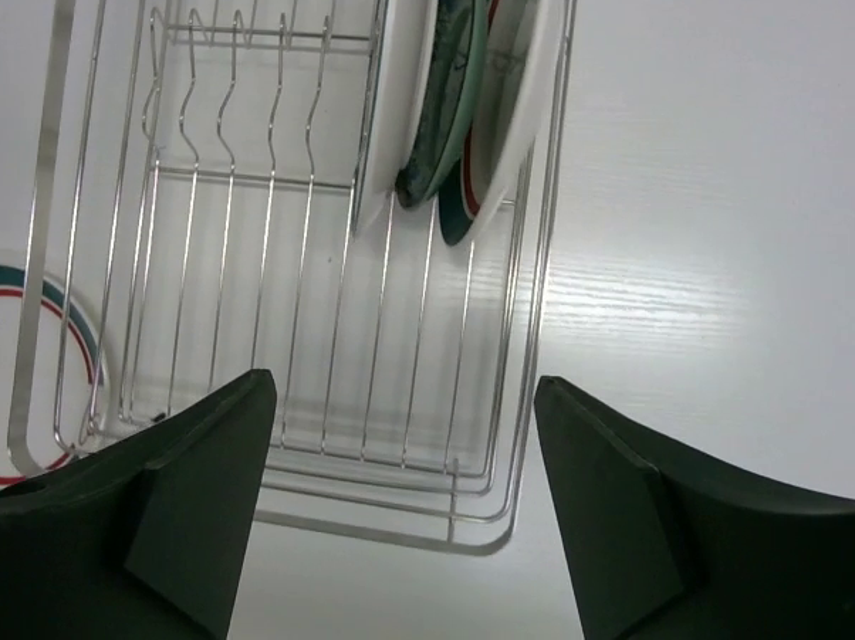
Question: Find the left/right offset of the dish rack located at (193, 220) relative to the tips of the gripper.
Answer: Left by 16.4 cm.

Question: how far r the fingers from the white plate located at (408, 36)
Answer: 16.6 cm.

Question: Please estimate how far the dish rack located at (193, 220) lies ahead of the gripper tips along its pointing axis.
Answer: 25.7 cm.

